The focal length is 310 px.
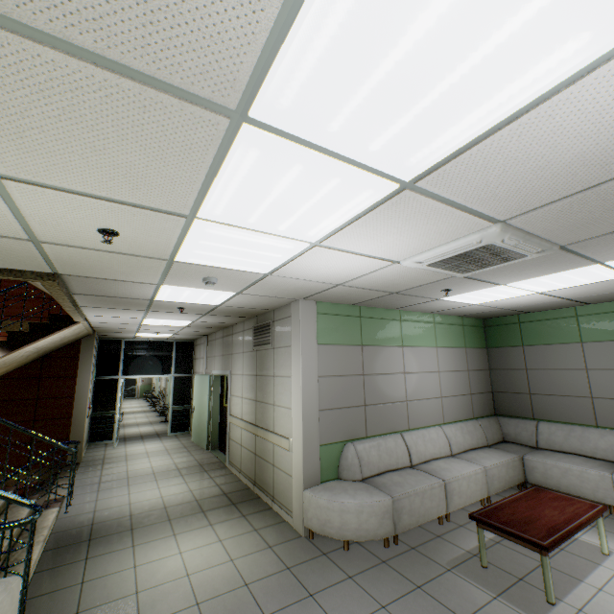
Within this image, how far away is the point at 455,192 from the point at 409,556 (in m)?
4.13

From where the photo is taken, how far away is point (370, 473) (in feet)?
15.0

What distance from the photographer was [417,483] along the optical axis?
4.36m

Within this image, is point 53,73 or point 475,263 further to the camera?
point 475,263

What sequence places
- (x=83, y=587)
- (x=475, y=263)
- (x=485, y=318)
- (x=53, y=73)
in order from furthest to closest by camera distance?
(x=485, y=318)
(x=83, y=587)
(x=475, y=263)
(x=53, y=73)

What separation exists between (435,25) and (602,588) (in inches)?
198

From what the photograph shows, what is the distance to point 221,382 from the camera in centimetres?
952

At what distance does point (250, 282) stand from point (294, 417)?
221cm

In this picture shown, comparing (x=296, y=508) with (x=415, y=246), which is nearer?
(x=415, y=246)

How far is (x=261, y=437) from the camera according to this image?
5672 millimetres

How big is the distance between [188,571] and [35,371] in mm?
6881

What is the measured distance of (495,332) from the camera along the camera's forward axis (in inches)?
280

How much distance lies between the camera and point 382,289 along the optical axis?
13.9 ft

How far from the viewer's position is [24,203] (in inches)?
74.8

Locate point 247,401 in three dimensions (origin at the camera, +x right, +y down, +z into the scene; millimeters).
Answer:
(-1259, 1984, 6445)

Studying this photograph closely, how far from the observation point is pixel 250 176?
1665 millimetres

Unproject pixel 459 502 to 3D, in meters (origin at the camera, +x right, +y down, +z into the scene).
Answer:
(2.27, 2.91, 4.58)

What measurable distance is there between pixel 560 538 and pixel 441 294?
9.80 feet

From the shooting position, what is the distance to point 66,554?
3871 mm

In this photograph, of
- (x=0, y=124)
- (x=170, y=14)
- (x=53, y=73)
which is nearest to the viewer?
(x=170, y=14)

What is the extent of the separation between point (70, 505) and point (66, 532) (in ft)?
3.56

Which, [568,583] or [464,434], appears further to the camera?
[464,434]

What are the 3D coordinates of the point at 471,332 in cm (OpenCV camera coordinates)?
(377, 58, 703)
